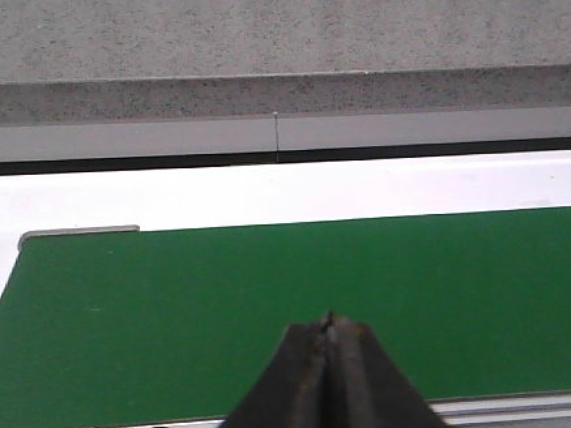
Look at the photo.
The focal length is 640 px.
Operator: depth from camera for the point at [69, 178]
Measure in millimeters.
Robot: 608 mm
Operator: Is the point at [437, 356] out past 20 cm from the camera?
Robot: Yep
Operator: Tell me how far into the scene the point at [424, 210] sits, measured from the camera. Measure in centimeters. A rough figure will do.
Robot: 55 cm
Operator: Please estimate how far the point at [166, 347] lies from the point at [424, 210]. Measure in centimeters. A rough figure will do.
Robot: 28 cm
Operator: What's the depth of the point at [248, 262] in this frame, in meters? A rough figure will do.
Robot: 0.41 m
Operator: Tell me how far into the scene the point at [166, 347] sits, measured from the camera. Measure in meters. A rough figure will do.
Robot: 0.36 m
